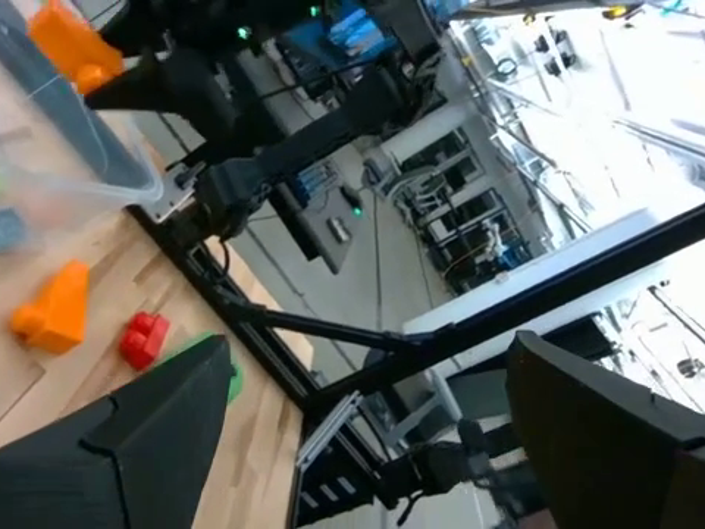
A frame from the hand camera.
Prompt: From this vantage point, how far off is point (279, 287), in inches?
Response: Somewhere near 109.5in.

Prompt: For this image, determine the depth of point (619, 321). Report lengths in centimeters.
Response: 459.8cm, roughly.

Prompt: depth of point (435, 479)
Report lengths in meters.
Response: That's 0.854m.

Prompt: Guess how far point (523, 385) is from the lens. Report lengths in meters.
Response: It's about 0.096m away.

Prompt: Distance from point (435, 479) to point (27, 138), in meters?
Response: 0.818m or so.

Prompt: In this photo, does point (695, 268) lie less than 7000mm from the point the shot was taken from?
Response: yes

